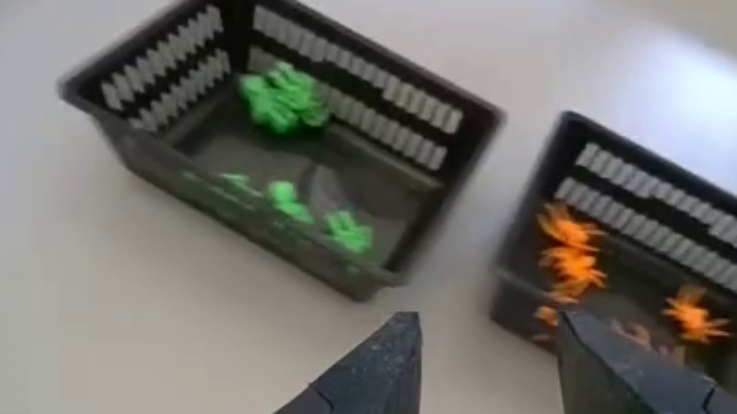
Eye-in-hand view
Prompt: Could you estimate how far point column 279, row 180 is from the camera?
Response: About 0.307 meters from the camera.

Prompt: At what distance from the camera does point column 532, row 235 appear?
Response: Roughly 0.309 meters from the viewpoint.

Prompt: Range to point column 523, row 400?
Response: The depth is 0.261 meters.

Prompt: Could you estimate how far point column 224, row 292 is from the camera?
Response: I'd say 0.268 meters.

Prompt: If I'm looking through this camera, how far away is point column 626, row 218?
Response: The depth is 0.311 meters.

Prompt: Find the distance between point column 736, row 270 and the camera.
Response: 0.298 meters, roughly.

Prompt: Camera-to-point column 15, row 185 range?
Response: Roughly 0.281 meters.

